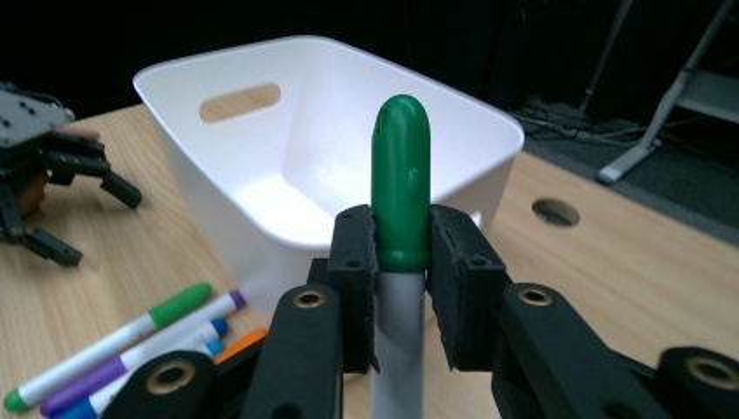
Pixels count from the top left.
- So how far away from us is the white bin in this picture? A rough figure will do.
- It's 42 cm away.
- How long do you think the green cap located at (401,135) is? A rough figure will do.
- Roughly 5 cm at its longest.
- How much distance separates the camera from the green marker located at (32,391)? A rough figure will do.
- Somewhere near 24 cm.
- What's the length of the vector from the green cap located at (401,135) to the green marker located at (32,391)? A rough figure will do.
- Roughly 30 cm.
